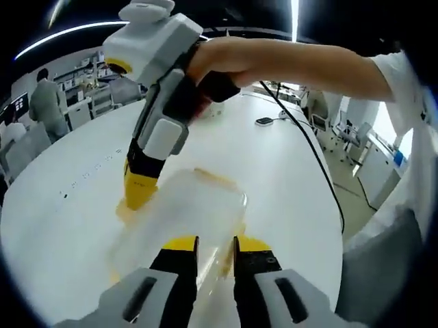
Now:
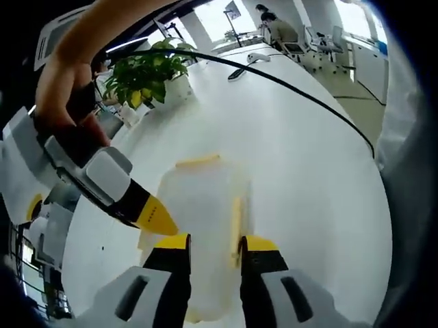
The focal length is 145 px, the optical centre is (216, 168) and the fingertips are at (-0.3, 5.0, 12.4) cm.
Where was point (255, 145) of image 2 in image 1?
[257, 187]
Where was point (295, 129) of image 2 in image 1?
[293, 190]
